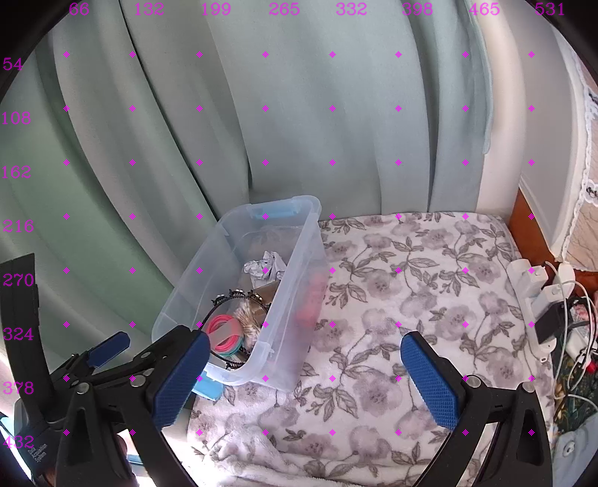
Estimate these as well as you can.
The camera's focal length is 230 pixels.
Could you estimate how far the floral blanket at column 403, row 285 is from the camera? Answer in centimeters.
37.2 centimeters

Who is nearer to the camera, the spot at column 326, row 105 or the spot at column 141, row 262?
the spot at column 326, row 105

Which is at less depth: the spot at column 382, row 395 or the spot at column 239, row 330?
the spot at column 382, row 395

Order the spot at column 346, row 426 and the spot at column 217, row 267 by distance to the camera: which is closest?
the spot at column 346, row 426

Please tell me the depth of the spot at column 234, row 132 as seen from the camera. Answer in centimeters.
37.2 centimeters

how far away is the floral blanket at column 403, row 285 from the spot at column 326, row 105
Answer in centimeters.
33.4 centimeters

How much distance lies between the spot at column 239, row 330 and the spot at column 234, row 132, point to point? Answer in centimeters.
35.8 centimeters

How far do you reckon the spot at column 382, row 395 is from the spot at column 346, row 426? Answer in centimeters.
6.6 centimeters

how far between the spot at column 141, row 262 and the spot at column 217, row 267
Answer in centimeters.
16.8 centimeters

